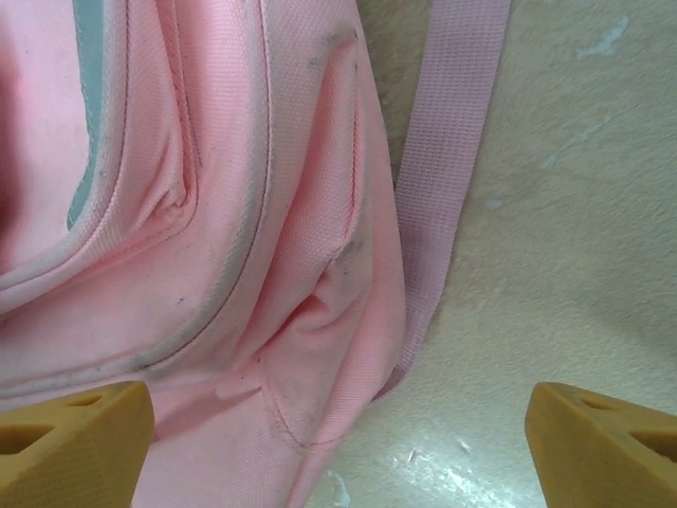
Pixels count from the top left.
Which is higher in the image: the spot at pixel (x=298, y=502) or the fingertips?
The fingertips.
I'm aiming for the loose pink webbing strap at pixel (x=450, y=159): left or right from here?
Right.
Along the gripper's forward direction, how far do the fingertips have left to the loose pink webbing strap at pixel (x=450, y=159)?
About 2.6 inches.
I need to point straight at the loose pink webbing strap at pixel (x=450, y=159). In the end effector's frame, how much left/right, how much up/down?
Right 1.4 inches, up 1.5 inches.
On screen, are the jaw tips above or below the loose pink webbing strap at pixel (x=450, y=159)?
Below.
